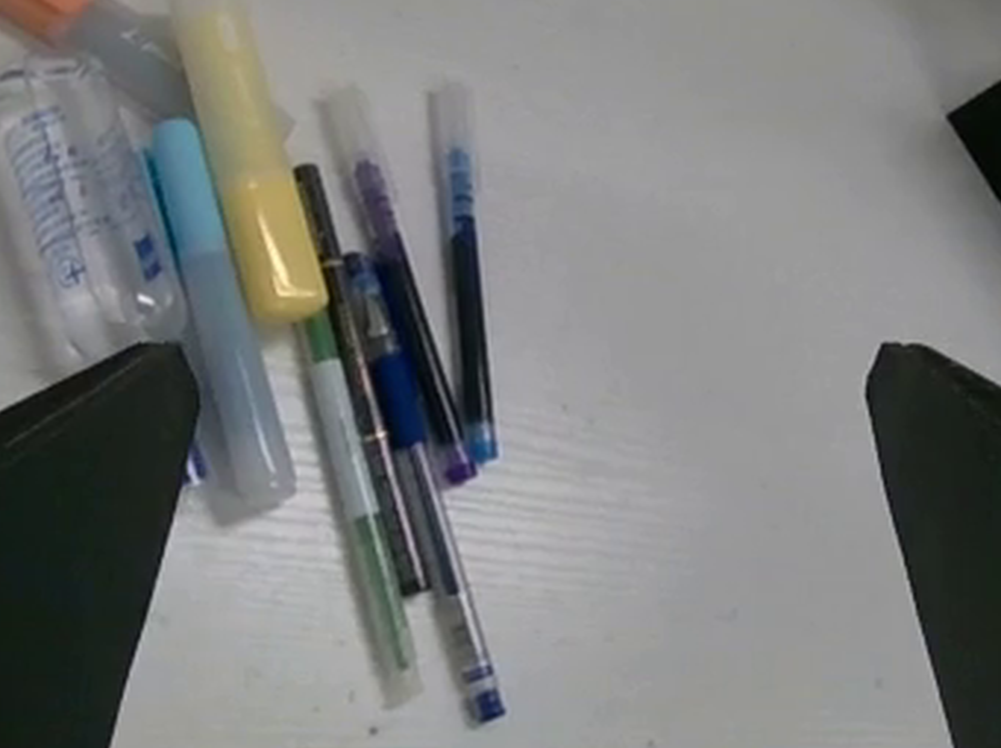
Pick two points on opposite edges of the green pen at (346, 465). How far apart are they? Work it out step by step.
Actual size ~ 11.5 cm
Endpoints: (308, 320), (407, 700)
Size in pixels = sqrt((407 - 308)**2 + (700 - 320)**2) = 393 px
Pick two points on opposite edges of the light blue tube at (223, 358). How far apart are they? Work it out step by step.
Actual size ~ 11.7 cm
Endpoints: (162, 125), (262, 505)
Size in pixels = sqrt((262 - 162)**2 + (505 - 125)**2) = 393 px
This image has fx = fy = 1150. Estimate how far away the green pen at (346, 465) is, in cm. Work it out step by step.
Distance from the camera = focal length * actual size / size in pixels = 1150 * 11.5 / 393 = 33.7 cm
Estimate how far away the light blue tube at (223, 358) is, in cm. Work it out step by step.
Distance from the camera = focal length * actual size / size in pixels = 1150 * 11.7 / 393 = 34.2 cm
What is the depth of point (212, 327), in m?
0.329
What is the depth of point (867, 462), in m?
0.462
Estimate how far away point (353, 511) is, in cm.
33.7
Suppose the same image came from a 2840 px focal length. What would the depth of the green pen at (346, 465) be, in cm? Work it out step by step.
Distance from the camera = focal length * actual size / size in pixels = 2840 * 11.5 / 393 = 83.1 cm
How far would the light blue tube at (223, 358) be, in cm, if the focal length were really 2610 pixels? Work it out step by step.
Distance from the camera = focal length * actual size / size in pixels = 2610 * 11.7 / 393 = 77.7 cm
